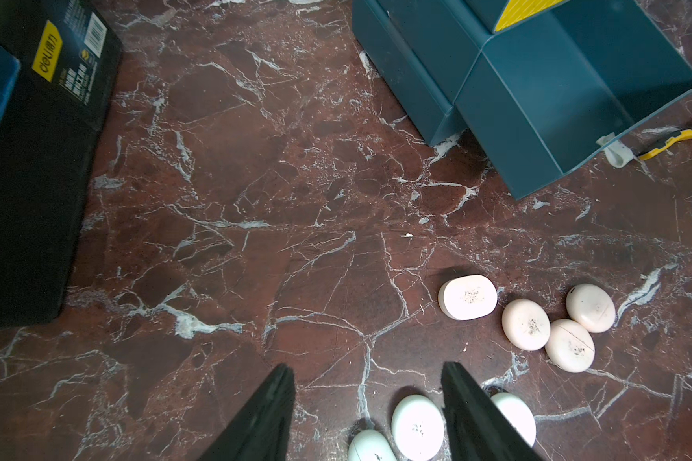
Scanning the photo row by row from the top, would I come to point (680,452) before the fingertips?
No.

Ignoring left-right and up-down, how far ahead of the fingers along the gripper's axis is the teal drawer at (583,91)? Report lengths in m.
The teal drawer at (583,91): 0.26 m.

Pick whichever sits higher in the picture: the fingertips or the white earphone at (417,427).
In the picture, the fingertips appear higher than the white earphone at (417,427).

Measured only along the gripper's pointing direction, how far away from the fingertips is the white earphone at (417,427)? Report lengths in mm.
About 76 mm, forward only.

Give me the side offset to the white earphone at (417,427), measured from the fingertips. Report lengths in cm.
Close to 5 cm right.

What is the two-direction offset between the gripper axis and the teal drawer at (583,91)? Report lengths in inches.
Move the gripper 10 in right and 3 in up.

